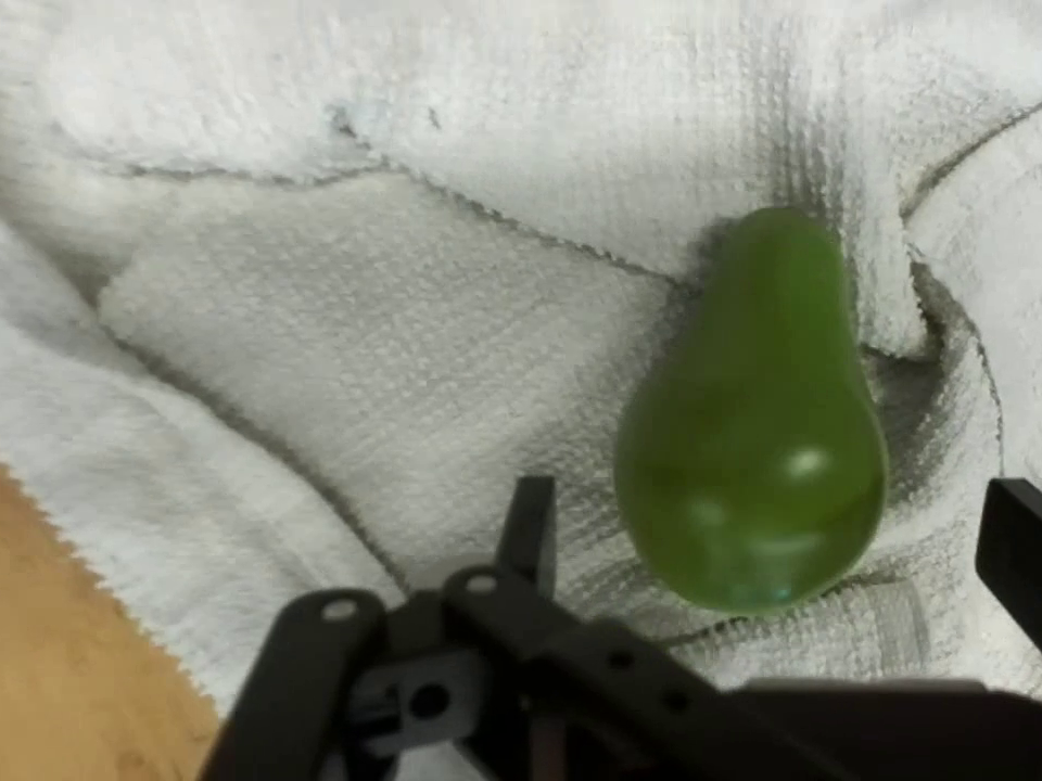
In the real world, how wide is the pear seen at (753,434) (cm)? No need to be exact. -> 6 cm
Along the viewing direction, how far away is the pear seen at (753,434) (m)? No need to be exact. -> 0.16 m
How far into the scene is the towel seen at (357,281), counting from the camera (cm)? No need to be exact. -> 19 cm
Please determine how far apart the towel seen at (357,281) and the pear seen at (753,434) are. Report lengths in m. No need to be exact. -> 0.10 m
